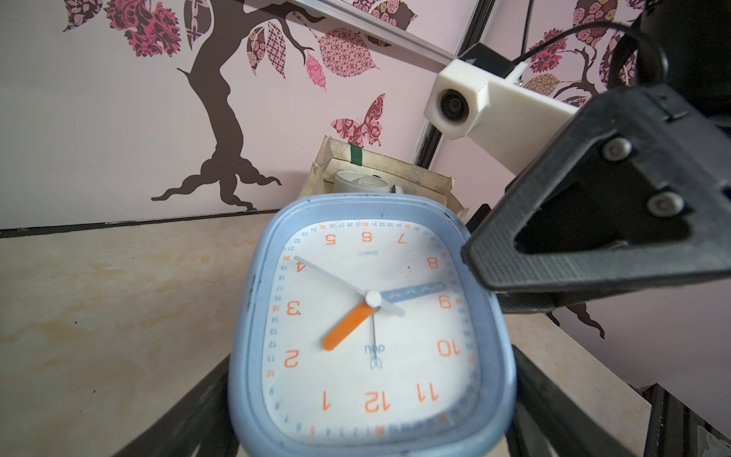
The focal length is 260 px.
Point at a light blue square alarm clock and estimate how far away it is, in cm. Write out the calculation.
Location: (374, 362)
Edges: (238, 325), (504, 325)
Size in the image = 504 − 238 = 266 px
Physical size ≈ 9.0 cm
Distance = focal length × physical size / size in the image = 260 × 9.0 / 266 = 8.8 cm
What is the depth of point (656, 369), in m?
0.538
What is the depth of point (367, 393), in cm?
8.1
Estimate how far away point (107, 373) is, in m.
0.282
